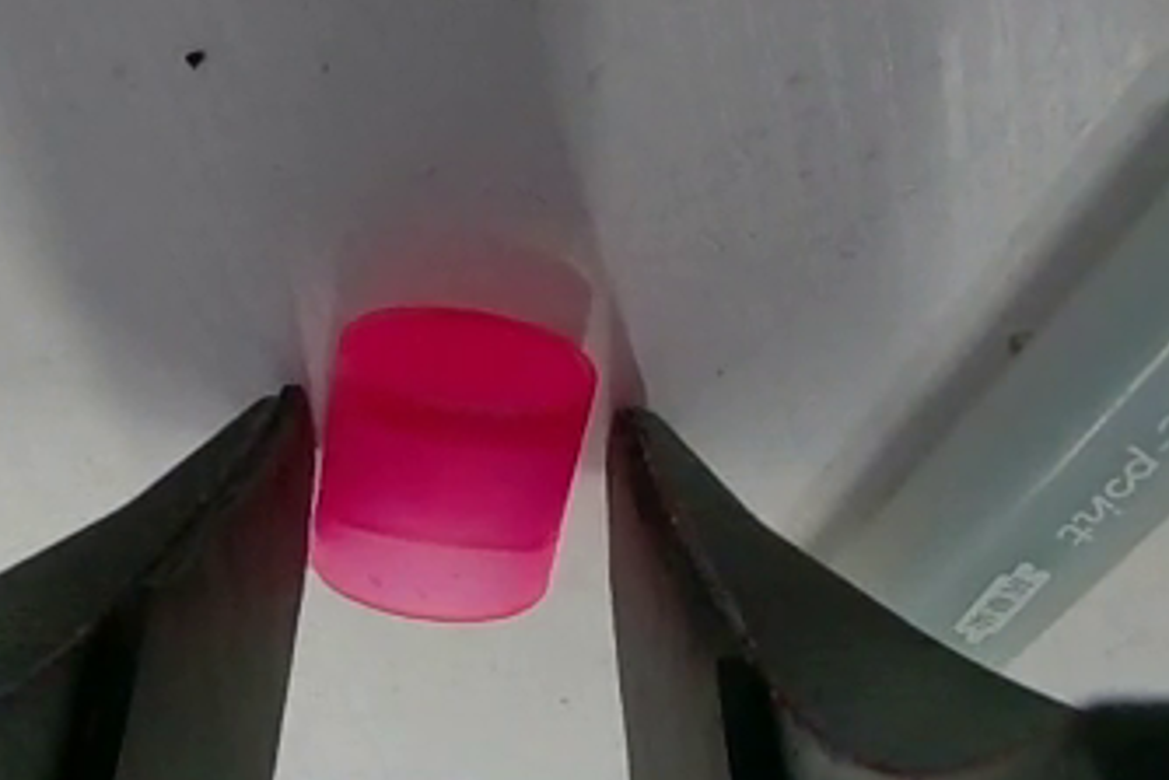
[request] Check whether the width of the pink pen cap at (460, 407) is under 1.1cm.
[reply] no
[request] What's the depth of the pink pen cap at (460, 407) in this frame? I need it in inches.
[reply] 5.3
